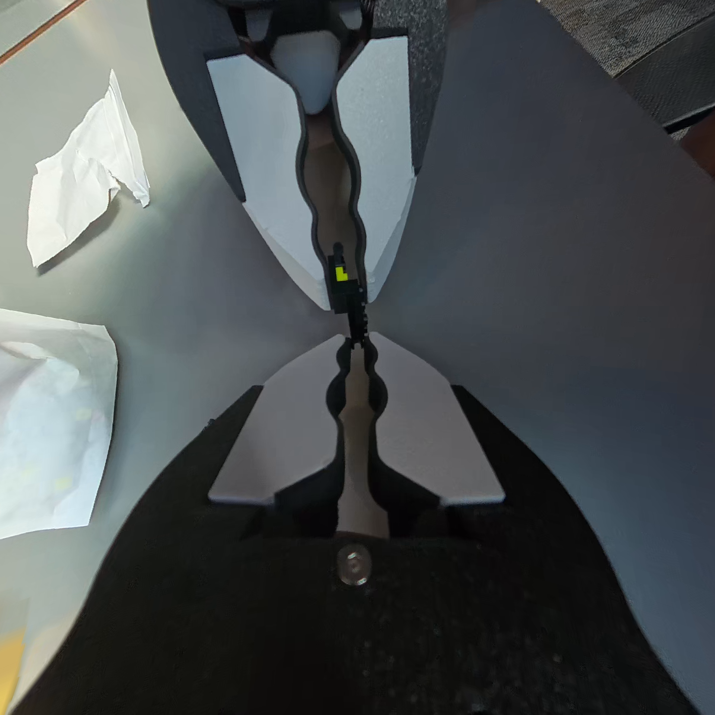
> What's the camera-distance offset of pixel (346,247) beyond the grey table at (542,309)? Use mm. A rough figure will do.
~40 mm
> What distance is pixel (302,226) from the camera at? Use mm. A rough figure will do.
~121 mm
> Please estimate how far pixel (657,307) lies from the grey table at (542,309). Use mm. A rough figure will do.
~46 mm
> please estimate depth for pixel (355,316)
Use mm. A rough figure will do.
~140 mm
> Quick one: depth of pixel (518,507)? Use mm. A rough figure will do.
~62 mm
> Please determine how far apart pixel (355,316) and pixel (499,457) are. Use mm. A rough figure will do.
~88 mm
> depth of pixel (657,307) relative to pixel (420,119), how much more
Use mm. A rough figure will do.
~25 mm
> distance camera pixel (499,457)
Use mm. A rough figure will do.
~72 mm
